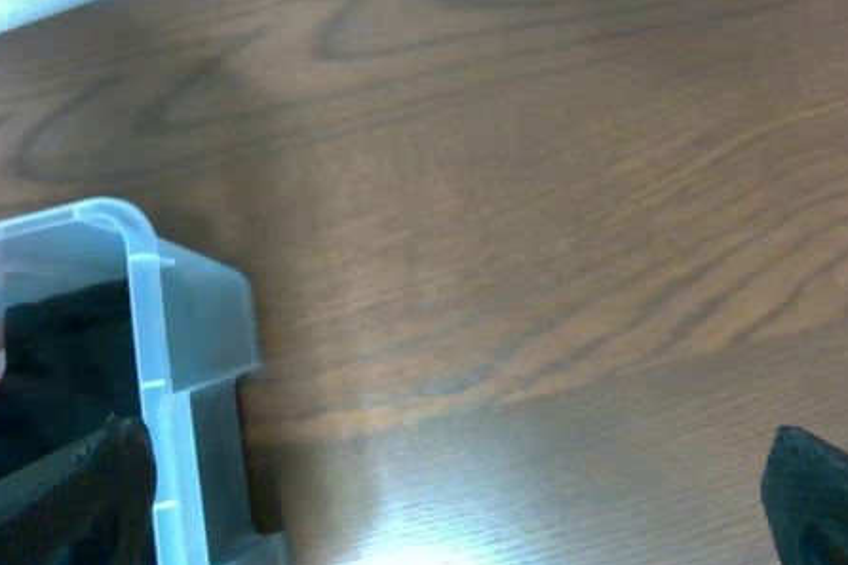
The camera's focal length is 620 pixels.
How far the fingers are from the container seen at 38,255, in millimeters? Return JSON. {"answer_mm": 304}
